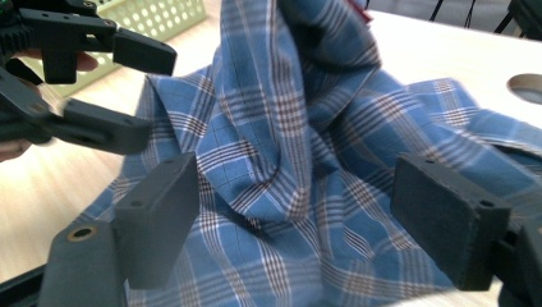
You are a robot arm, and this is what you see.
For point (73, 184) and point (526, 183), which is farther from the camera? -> point (73, 184)
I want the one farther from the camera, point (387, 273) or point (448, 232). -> point (387, 273)
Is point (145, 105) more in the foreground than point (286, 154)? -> nope
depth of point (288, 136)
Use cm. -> about 13.7 cm
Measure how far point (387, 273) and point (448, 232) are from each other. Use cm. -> about 12.0 cm
